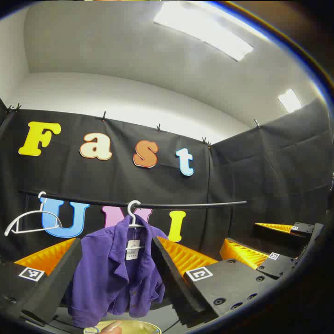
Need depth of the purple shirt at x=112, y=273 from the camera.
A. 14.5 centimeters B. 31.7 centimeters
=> B. 31.7 centimeters
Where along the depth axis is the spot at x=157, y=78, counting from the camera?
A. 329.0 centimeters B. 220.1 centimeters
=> B. 220.1 centimeters
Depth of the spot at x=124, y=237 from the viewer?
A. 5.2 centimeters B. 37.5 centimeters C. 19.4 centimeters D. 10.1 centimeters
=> B. 37.5 centimeters
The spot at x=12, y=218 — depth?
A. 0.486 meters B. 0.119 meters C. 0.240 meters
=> A. 0.486 meters
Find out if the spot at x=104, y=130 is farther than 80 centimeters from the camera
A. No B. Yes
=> B. Yes
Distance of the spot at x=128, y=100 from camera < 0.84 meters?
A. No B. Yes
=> A. No
